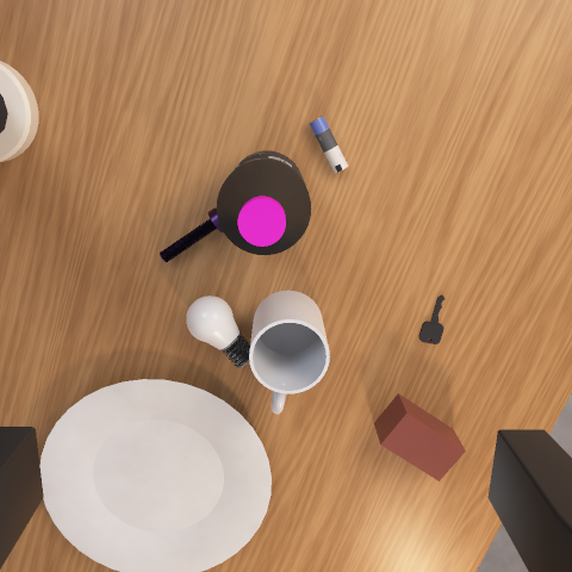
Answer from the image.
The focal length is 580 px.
how to center the jaws on the battery @ (329,144)? left or right, up or down, how much
A rough figure will do. -> 5 centimetres right; 4 centimetres up
how much the gripper must go left-right, up-down and front-back for touching the bottle @ (263,211)? A rough figure will do. -> 1 centimetre left; 1 centimetre up; 25 centimetres forward
In this picture, how far from the camera is the bulb @ (218,328)? A rough figure will do. -> 53 centimetres
To line the hand up with the spot at pixel (362,179), how far left or right, and how far up or down? A rough figure will do. -> 8 centimetres right; 1 centimetre up
Given the gripper's current pointing direction, how far ahead of the fingertips is the battery @ (329,144)? A rough figure will do. -> 42 centimetres
How far across, left or right, is the bolt @ (192,237) from the jaws? A rough figure will do. -> 8 centimetres left
Which of the spot at pixel (336,148) and the spot at pixel (290,221) is closer to the fingertips of the robot arm? -> The spot at pixel (290,221)
Where along the depth axis is the bolt @ (192,237), counting from the camera? A rough figure will do. -> 53 centimetres
